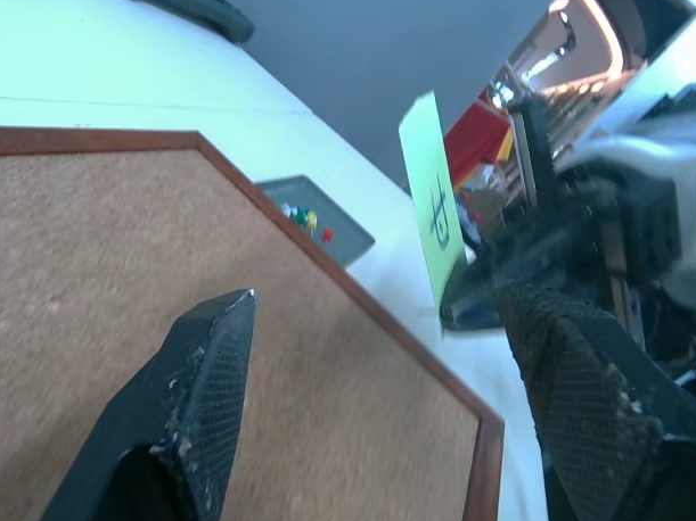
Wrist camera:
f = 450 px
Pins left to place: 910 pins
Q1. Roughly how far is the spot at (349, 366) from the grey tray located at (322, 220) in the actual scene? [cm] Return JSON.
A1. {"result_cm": 18}

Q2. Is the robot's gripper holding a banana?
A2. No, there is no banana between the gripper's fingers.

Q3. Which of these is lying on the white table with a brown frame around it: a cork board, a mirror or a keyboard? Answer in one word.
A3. Corkboard

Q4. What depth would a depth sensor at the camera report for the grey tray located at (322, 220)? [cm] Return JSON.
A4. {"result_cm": 39}

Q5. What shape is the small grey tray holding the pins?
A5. The small grey tray is rectangular with rounded corners.

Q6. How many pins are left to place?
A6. There are 910 pins left to place.

